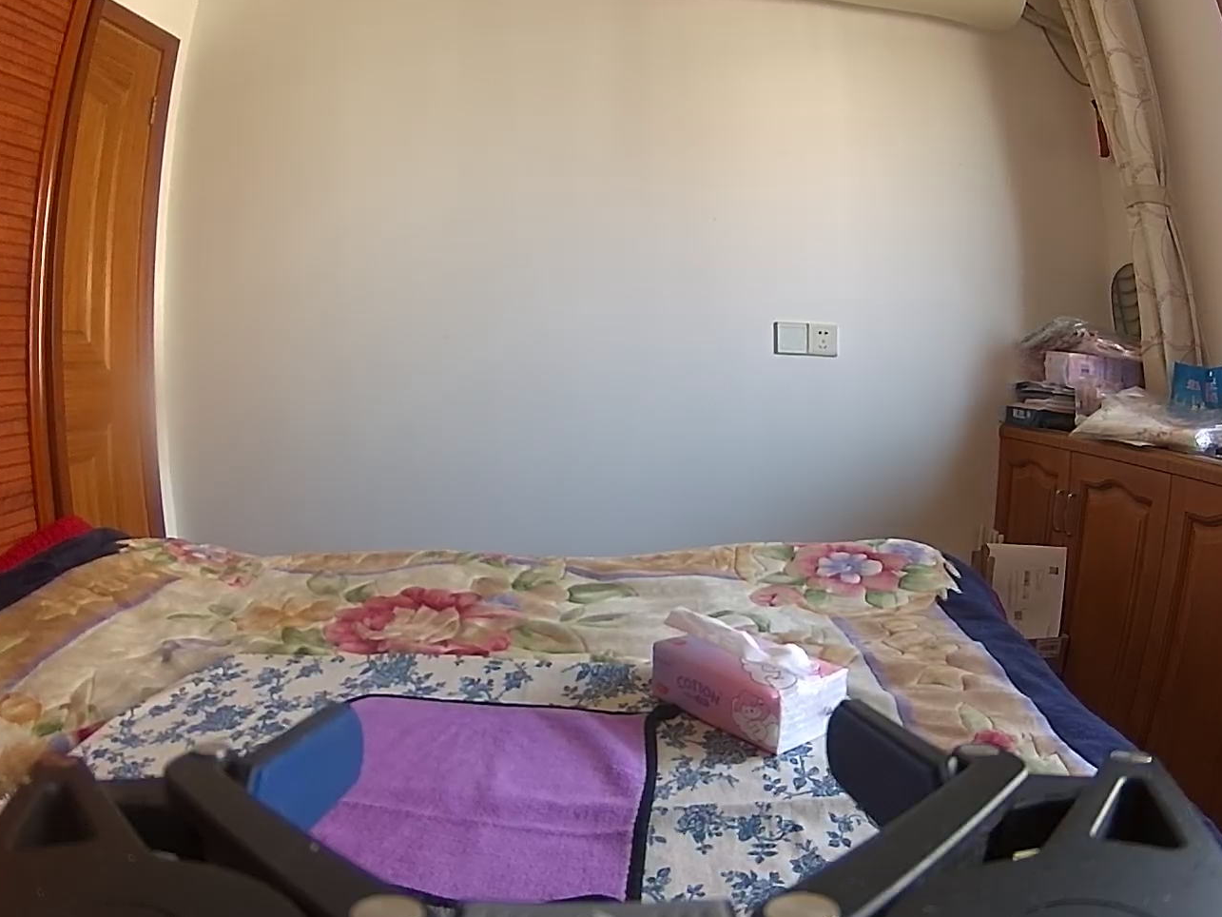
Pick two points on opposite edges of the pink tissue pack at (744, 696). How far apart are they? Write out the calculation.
Real span ≈ 6.8 cm
Edge pixels: (736, 736), (752, 657)
Span in the image = √((752 - 736)² + (736 - 657)²) = 81 px
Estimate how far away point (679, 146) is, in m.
1.69
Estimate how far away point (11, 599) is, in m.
0.76
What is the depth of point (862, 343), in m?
1.78
